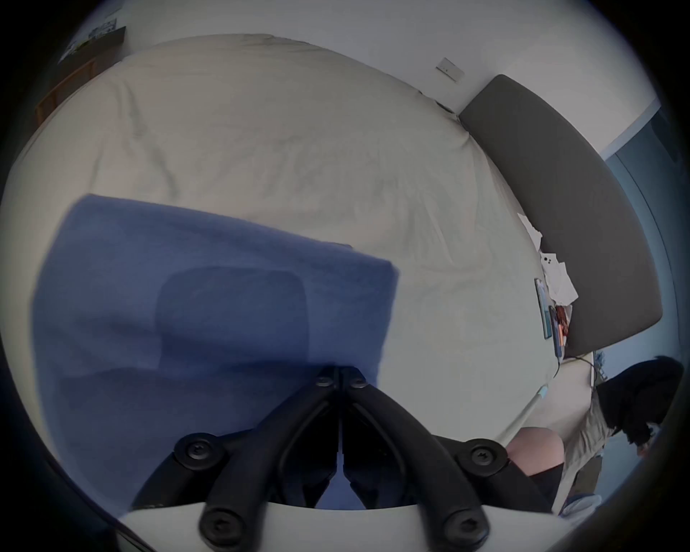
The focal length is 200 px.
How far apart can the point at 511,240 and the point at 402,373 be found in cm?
45.6

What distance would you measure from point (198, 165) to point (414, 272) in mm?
215

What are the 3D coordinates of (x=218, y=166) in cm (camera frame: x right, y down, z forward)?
(-10.8, -9.4, 13.5)

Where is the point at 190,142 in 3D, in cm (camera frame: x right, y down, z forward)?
(-14.8, -12.9, 13.0)

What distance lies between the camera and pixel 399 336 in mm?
149

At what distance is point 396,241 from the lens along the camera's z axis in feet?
0.61

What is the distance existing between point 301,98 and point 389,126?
0.546ft

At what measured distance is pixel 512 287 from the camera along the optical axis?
28.9 centimetres

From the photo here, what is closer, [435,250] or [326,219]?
[326,219]

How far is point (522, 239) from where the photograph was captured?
455 mm

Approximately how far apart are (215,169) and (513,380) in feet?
1.41

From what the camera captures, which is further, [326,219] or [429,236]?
[429,236]

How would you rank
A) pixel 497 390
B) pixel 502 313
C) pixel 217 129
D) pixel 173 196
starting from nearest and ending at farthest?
pixel 173 196
pixel 217 129
pixel 497 390
pixel 502 313

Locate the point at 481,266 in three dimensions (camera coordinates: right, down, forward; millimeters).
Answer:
(192, -15, 249)

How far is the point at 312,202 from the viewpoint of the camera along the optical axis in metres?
0.16

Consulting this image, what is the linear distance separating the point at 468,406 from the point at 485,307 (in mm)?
127

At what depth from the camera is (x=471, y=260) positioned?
0.789 feet

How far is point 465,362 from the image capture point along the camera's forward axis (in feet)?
0.56

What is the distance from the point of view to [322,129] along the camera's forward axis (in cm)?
21.3

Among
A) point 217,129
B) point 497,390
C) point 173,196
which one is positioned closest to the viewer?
point 173,196

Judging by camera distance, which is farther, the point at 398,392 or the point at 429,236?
the point at 429,236

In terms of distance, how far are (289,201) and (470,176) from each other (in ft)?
1.56

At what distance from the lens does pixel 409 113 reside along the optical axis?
42.6 centimetres
